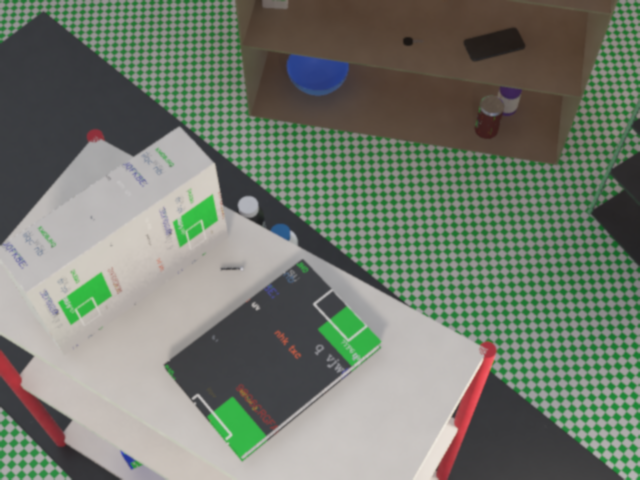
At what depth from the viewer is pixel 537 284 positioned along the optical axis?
265.1 cm

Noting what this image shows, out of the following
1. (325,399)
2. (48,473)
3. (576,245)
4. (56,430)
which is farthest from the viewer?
(576,245)

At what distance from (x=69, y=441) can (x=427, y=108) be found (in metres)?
1.708

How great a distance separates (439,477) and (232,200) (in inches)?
22.06

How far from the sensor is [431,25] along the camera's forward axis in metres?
2.650

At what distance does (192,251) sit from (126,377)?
0.144m

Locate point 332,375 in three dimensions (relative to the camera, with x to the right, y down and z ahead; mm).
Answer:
(12, 133, 1005)

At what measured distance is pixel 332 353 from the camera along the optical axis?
101.6 cm

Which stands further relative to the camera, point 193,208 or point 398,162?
point 398,162

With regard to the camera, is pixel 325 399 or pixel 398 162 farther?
pixel 398 162

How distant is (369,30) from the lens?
2644 mm

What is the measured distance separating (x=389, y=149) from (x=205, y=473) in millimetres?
1747

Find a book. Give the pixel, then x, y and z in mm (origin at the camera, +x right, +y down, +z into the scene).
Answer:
[272,358], at (-47, 117, 1014)

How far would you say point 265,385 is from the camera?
1.001 m

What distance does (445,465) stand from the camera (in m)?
1.381

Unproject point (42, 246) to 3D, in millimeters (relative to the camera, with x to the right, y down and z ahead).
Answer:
(-250, 6, 923)

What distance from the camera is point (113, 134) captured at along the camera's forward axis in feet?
5.721

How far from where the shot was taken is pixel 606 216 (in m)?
2.733
